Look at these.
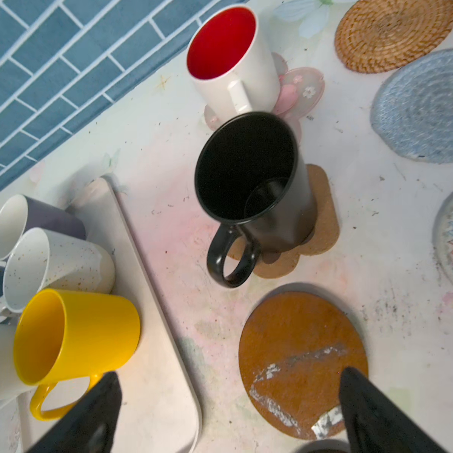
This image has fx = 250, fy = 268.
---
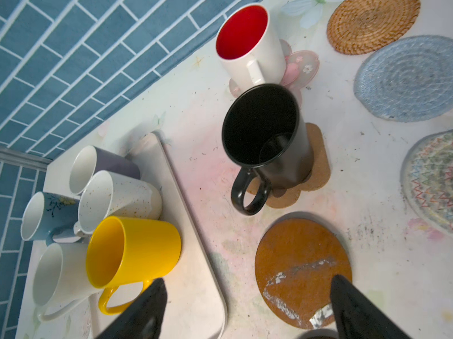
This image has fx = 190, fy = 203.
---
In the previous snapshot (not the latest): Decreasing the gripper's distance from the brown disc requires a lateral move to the right.
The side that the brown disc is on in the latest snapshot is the right.
